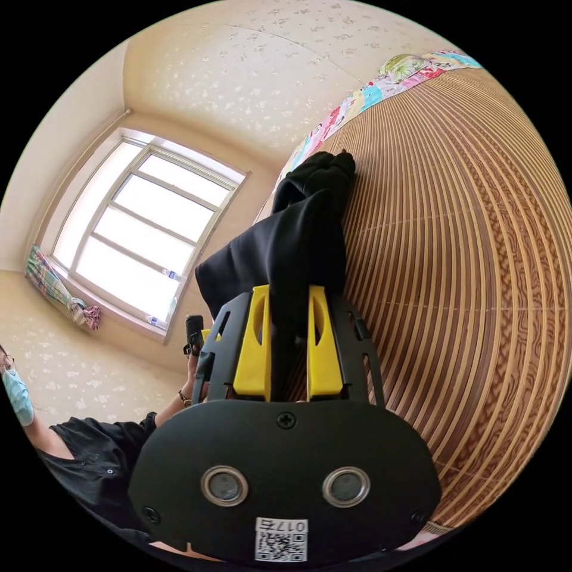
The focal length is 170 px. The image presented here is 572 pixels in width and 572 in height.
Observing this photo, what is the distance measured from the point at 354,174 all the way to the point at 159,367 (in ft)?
6.298

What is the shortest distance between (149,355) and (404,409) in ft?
6.128

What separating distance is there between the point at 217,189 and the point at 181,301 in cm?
133.3

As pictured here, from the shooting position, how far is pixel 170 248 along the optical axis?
1.438 meters

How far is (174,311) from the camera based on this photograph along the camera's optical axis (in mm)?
1349

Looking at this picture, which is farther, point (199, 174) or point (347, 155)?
point (199, 174)

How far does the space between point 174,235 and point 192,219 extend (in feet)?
0.853

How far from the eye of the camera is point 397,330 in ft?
0.365

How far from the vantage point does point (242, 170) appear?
151.5 cm

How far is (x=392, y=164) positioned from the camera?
0.172 meters

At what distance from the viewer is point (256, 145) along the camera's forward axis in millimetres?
1348

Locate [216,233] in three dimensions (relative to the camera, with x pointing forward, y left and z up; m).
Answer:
(1.478, 0.666, 0.563)

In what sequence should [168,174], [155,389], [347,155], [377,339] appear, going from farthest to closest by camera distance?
[168,174]
[155,389]
[347,155]
[377,339]

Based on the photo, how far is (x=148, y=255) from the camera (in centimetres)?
133.0

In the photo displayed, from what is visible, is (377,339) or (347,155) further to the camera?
(347,155)

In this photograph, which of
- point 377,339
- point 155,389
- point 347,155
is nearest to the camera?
point 377,339

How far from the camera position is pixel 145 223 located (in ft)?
4.198

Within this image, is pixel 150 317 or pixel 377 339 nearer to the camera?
pixel 377 339

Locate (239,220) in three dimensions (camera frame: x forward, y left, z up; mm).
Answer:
(1547, 457, 713)

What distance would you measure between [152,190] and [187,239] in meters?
0.777

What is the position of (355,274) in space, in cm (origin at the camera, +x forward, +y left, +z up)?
(17.4, -7.7, 2.0)

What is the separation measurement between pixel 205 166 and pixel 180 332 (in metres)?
1.853

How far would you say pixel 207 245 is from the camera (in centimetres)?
145.4
